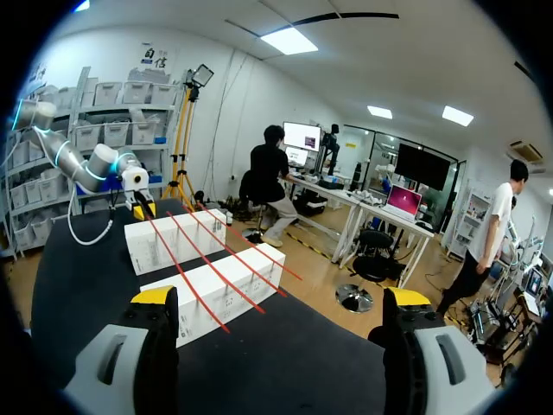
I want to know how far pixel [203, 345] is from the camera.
Roughly 0.233m from the viewpoint.

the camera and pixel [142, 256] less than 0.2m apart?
Nope

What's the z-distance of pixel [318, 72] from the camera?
2.605m.

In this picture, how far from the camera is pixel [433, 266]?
Approximately 2.143m.

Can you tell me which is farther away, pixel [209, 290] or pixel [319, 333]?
That would be pixel [319, 333].

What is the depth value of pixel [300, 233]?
Roughly 2.541m.

